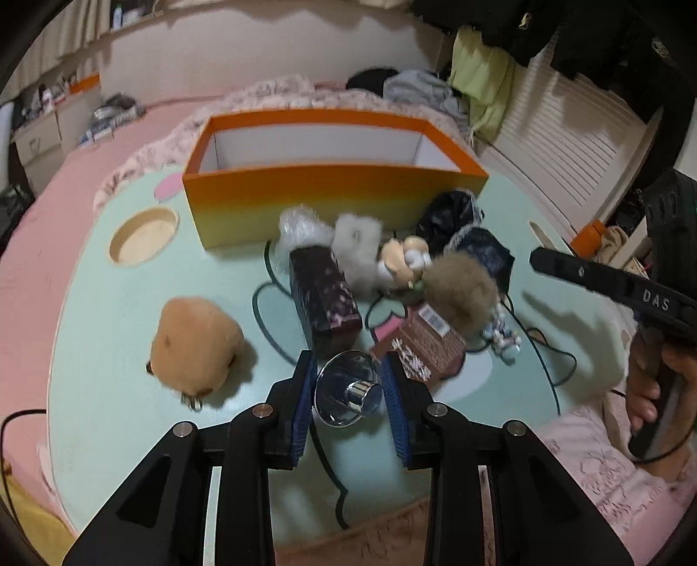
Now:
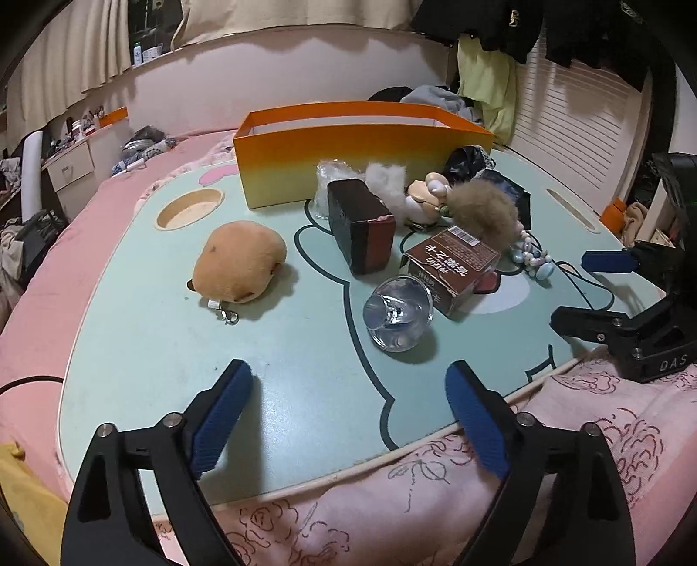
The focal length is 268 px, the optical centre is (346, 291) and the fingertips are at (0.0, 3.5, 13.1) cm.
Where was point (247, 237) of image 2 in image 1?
[201, 332]
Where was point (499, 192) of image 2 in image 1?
[482, 274]
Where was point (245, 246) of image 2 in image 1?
[199, 344]
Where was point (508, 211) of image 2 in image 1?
[488, 303]
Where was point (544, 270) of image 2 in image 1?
[512, 352]
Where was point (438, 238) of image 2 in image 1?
[407, 328]
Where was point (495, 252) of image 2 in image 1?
[464, 343]
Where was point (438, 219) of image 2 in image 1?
[410, 289]
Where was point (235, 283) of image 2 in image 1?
[194, 384]
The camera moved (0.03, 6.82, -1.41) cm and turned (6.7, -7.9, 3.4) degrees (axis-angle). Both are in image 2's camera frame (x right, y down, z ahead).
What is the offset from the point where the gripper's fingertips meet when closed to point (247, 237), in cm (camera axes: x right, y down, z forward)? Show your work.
Same point in image 1: (201, 332)
Lens distortion: large, but it mostly cancels out here
Without the rotation = (201, 332) rotated by (-6.7, 7.9, -3.4) degrees = (246, 369)
Shift in y = 369 - 237 = 132 px
Pixels from centre = 369 - 291 = 78 px
Depth = (focal length × move down - pixels from centre × move ahead) / shift = (268 × 6.82 - 78 × (-1.41)) / 132 = (1827.76 - (-109.98)) / 132 = 1937.74 / 132 = 14.7 cm
Right of the camera ≈ -5.8 cm
Down from the camera ≈ -3.2 cm
Offset = (right, down, depth) - fingertips = (-5.8, -3.2, 14.7) - (0.0, 3.5, 13.1) = (-5.8, -6.7, 1.6) cm
Between the fingers? no
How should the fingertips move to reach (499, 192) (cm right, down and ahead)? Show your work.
Same point in image 1: (482, 274)
Lens distortion: too large to triangulate
Depth by eye ≈ 14.9 cm
Right of the camera ≈ 10.2 cm
Down from the camera ≈ -6.6 cm
Offset = (right, down, depth) - fingertips = (10.2, -6.6, 14.9) - (0.0, 3.5, 13.1) = (10.2, -10.1, 1.8) cm
Between the fingers? no
